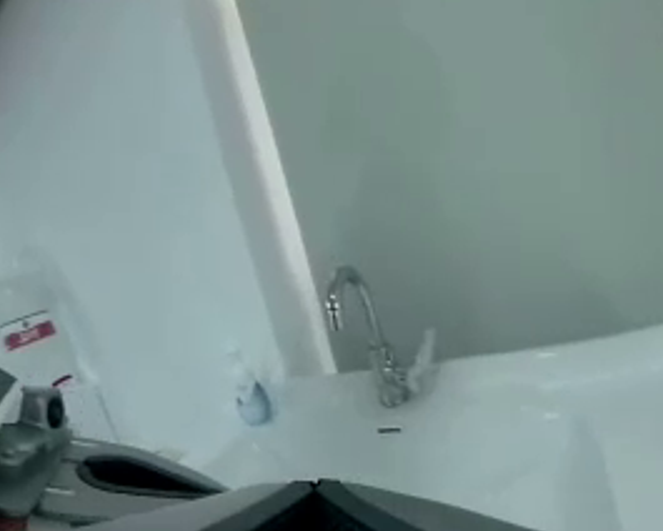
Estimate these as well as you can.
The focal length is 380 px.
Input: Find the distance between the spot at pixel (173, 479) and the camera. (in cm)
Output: Roughly 18.4 cm
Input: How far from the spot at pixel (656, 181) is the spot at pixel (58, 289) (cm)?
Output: Roughly 179.6 cm
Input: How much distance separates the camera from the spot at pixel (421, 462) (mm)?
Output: Roughly 520 mm
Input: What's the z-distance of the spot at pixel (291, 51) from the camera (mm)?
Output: Roughly 849 mm
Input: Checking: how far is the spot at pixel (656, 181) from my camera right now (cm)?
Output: Roughly 56.3 cm
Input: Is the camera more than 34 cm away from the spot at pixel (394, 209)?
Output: Yes
